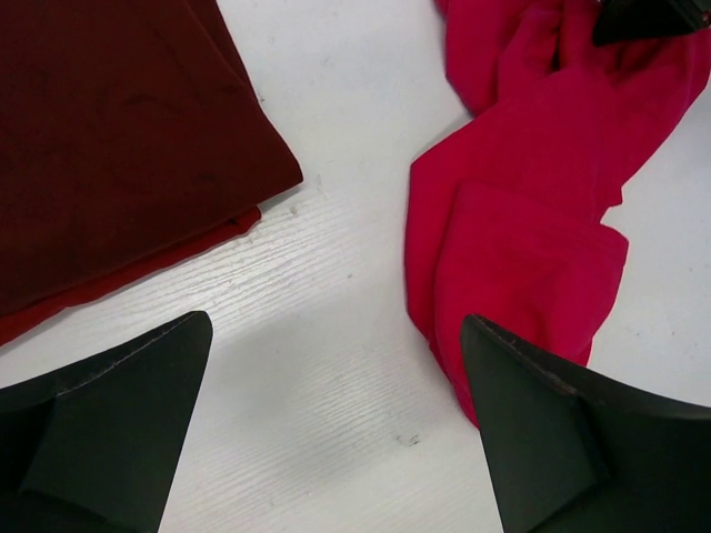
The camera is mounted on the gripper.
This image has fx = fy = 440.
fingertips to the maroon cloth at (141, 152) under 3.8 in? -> No
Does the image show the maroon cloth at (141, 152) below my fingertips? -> No
